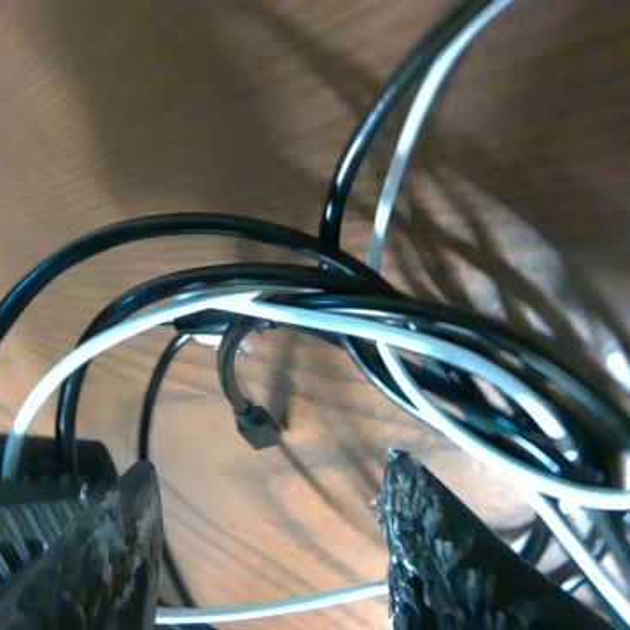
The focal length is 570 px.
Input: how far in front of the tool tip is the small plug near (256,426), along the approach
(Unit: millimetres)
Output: About 90 millimetres
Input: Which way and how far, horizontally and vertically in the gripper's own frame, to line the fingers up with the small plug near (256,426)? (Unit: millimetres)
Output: 1 millimetre left, then 45 millimetres down
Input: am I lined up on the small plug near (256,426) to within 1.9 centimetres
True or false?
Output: False
